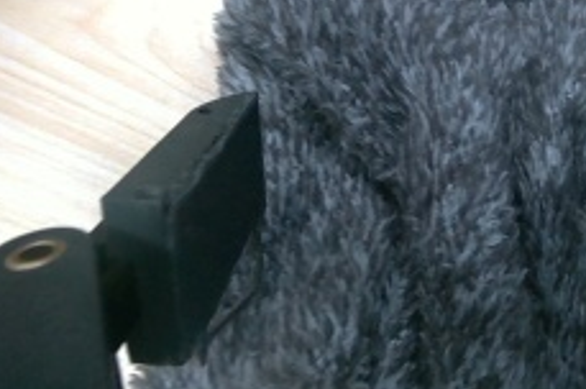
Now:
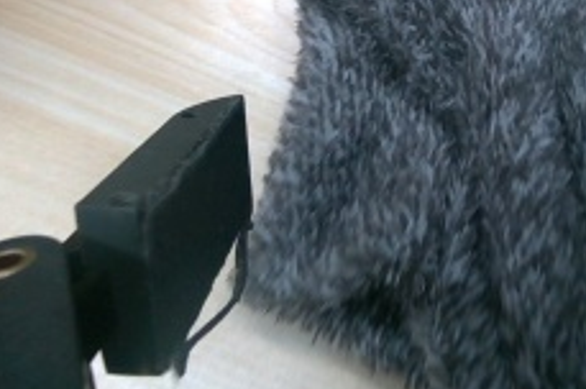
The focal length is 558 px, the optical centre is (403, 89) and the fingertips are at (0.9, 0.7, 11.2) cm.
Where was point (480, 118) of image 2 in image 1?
[420, 204]
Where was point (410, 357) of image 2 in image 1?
out of view
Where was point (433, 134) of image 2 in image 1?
[372, 207]
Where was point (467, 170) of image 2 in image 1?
[407, 258]
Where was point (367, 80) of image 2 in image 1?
[295, 143]
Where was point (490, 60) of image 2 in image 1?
[433, 133]
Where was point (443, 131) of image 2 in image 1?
[384, 203]
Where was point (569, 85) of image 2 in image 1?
[527, 157]
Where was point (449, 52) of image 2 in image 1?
[388, 115]
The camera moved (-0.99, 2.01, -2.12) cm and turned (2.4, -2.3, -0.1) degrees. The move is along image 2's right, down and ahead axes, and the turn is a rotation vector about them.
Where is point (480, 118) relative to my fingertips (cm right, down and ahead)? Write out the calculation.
Match in image 1: (420, 204)
Lens distortion: small
With the camera's turn undone = (420, 204) rotated by (-2.4, 2.3, 0.1) degrees = (443, 229)
Shift in y = 229 − 118 = 111 px
Pixels from centre = 229 − 89 = 140 px
Depth = (focal length × move down − pixels from centre × move ahead) ÷ shift = (558 × 2.01 − 140 × (-2.12)) ÷ 111 = (1121.58 − (-296.8)) ÷ 111 = 1418.38 ÷ 111 = 12.8 cm
Right of the camera = (x − centre x) × depth ÷ focal length = (480 − 403) × 12.8 ÷ 558 = 1.8 cm
Down from the camera = (y − centre y) × depth ÷ focal length = (118 − 89) × 12.8 ÷ 558 = 0.7 cm
From the fingertips = (right, down, depth) − fingertips = (1.8, 0.7, 12.8) − (0.9, 0.7, 11.2) = (0.9, 0.0, 1.6) cm
Between the fingers? maybe
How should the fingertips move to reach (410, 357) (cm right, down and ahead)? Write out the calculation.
Match in image 1: out of view, so can't triangulate
Estimated depth ≈ 12.6 cm
Right of the camera = (x − centre x) × depth ÷ focal length = (410 − 403) × 12.6 ÷ 558 = 0.2 cm
Down from the camera = (y − centre y) × depth ÷ focal length = (357 − 89) × 12.6 ÷ 558 = 6.1 cm
From the fingertips = (right, down, depth) − fingertips = (0.2, 6.1, 12.6) − (0.9, 0.7, 11.2) = (-0.7, 5.4, 1.4) cm
Between the fingers? no
